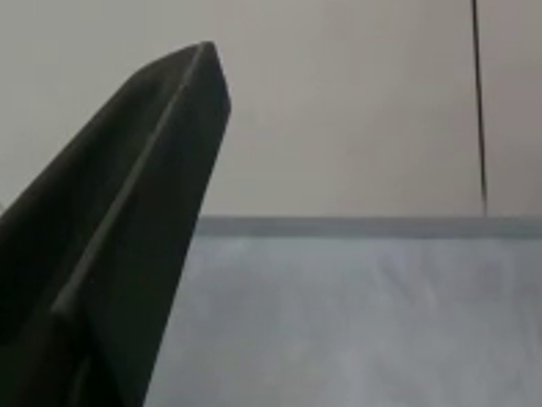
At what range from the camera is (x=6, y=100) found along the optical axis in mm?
646

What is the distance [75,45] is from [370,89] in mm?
181

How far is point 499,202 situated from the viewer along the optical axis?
65.5 centimetres

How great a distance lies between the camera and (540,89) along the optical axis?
546 millimetres

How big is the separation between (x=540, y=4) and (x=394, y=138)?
157 mm

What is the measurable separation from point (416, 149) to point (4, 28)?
26.6cm

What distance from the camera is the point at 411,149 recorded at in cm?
61.8

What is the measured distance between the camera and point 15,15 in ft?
1.886

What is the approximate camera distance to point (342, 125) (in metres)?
0.610

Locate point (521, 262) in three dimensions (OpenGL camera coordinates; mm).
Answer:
(213, -52, -759)

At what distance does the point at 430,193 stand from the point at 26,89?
0.915 ft

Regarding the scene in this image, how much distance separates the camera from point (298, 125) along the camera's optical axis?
618mm

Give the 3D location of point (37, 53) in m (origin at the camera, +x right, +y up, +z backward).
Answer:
(-0.140, 0.094, -0.600)

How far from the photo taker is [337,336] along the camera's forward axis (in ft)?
2.495

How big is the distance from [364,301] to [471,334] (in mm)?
95

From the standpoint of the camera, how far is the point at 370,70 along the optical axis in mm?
559

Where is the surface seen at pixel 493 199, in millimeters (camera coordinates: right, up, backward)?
(162, 2, -653)
